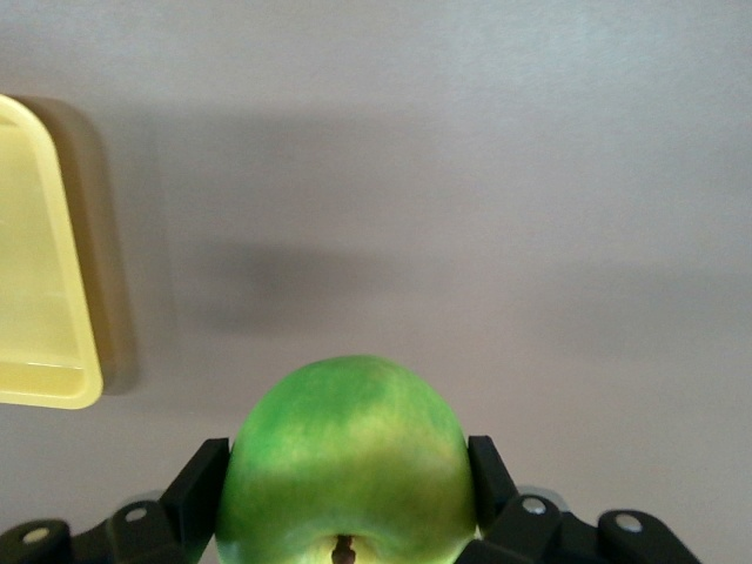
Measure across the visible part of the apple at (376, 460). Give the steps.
Physical size ≈ 7.1 cm
Edge pixels: (230, 460), (468, 460)
Size in pixels = 468 - 230 = 238 px
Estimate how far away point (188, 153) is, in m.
0.336
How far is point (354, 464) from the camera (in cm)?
11.9
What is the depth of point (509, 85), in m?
0.306
